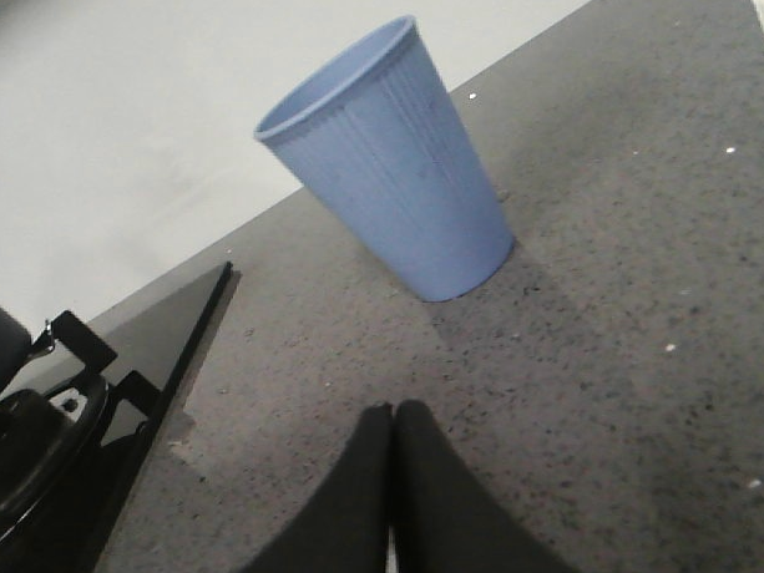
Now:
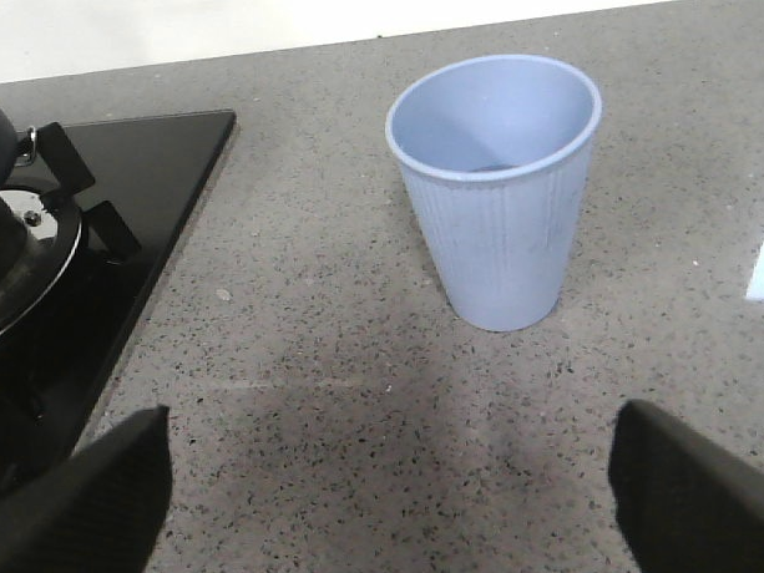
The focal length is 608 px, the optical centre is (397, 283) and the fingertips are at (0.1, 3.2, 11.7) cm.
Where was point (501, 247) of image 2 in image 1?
[389, 181]
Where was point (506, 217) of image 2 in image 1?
[369, 142]
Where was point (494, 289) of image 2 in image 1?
[421, 239]
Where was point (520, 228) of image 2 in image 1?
[394, 152]
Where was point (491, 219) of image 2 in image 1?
[358, 152]
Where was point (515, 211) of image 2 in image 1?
[373, 131]
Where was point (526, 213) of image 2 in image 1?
[387, 131]
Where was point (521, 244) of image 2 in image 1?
[407, 170]
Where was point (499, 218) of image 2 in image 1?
[364, 147]
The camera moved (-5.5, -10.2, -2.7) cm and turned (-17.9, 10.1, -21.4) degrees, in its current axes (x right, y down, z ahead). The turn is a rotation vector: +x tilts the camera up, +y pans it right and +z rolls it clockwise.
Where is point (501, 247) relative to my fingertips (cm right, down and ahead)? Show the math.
Match in image 1: (389, 181)
Lens distortion: small
With the camera's turn undone = (389, 181) rotated by (17.9, -10.1, 21.4) degrees = (357, -48)
Disparity in y = -48 - 247 = -295 px
Pixels from centre = -48 - 283 = -331 px
Depth = (focal length * move down - pixels from centre * move ahead) / disparity = (608 * (-10.2) - (-331) * (-2.7)) / (-295) = (-6201.6 - 893.7) / (-295) = -7095.3 / (-295) = 24.1 cm
Right of the camera = (x - centre x) * depth / focal length = (501 - 397) * 24.1 / 608 = 4.1 cm
Down from the camera = (y - centre y) * depth / focal length = (247 - 283) * 24.1 / 608 = -1.4 cm
Offset = (right, down, depth) - fingertips = (4.1, -1.4, 24.1) - (0.1, 3.2, 11.7) = (4.0, -4.6, 12.4) cm
Is that point where the fingertips would close? no
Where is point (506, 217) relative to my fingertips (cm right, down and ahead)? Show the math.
Match in image 1: (369, 142)
Lens distortion: small
With the camera's turn undone = (369, 142) rotated by (17.9, -10.1, 21.4) degrees = (352, -104)
Disparity in y = -104 - 217 = -321 px
Pixels from centre = -104 - 283 = -387 px
Depth = (focal length * move down - pixels from centre * move ahead) / disparity = (608 * (-10.2) - (-387) * (-2.7)) / (-321) = (-6201.6 - 1044.9) / (-321) = -7246.5 / (-321) = 22.6 cm
Right of the camera = (x - centre x) * depth / focal length = (506 - 397) * 22.6 / 608 = 4.1 cm
Down from the camera = (y - centre y) * depth / focal length = (217 - 283) * 22.6 / 608 = -2.5 cm
Offset = (right, down, depth) - fingertips = (4.1, -2.5, 22.6) - (0.1, 3.2, 11.7) = (4.0, -5.7, 10.9) cm
Is that point where the fingertips would close? no
